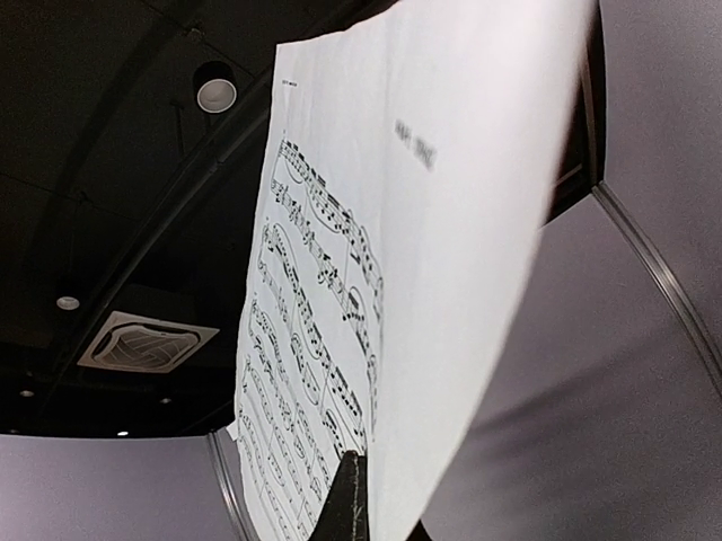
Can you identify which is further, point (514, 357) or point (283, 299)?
point (514, 357)

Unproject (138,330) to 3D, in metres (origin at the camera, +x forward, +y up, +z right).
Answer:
(2.446, -0.455, -1.636)

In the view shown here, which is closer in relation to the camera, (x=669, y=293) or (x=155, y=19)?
(x=669, y=293)

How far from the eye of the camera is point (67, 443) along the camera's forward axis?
0.67m

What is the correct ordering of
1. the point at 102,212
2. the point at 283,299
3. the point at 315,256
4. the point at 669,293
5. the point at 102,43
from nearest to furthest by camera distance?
the point at 315,256 → the point at 283,299 → the point at 669,293 → the point at 102,43 → the point at 102,212

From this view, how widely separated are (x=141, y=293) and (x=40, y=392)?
1918mm

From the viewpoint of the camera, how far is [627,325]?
1.832ft

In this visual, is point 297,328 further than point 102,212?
No

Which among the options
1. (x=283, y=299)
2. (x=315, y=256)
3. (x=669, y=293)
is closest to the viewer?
(x=315, y=256)

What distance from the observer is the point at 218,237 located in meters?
2.71

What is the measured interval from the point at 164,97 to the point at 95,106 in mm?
431

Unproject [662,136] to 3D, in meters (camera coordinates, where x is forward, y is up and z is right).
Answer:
(0.348, 0.158, 0.361)

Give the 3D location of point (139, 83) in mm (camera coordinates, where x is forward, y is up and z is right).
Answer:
(1774, 1056, -1284)

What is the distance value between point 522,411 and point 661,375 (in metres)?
0.26

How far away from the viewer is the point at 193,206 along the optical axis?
2.42 metres

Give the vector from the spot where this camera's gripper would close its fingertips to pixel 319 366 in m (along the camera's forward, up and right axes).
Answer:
(0.041, 0.017, -0.017)

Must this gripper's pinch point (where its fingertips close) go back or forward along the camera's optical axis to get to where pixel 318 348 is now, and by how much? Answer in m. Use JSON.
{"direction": "forward", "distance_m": 0.042}

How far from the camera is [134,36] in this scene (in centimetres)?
155.6

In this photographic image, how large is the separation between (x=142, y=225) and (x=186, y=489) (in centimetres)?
166.7

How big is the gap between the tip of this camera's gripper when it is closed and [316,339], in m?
0.06

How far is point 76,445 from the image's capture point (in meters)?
0.69

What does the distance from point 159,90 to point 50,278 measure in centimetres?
167.9

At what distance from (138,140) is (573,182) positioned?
3.61 meters

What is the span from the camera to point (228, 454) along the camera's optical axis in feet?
3.26

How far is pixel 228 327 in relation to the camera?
3.42m

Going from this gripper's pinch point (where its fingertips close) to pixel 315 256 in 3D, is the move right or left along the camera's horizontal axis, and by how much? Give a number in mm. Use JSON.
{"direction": "left", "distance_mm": 19}

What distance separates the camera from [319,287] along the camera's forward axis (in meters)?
0.14
